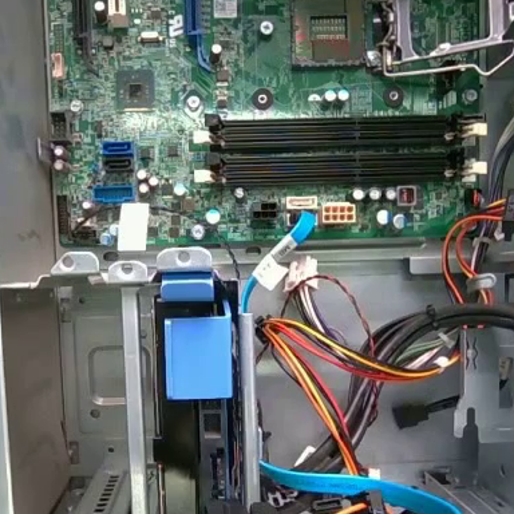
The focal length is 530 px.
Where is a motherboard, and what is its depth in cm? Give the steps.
Position in the image: (232, 111)
Opposite edges: (51, 119), (478, 119)
Apparent size = 478 - 51 = 427 px
Real size ≈ 23.7 cm
Distance from the camera = focal length × real size / apparent size = 530 × 23.7 / 427 = 29.4 cm
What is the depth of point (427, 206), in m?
0.306
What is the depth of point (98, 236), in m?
0.303
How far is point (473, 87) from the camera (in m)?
0.299
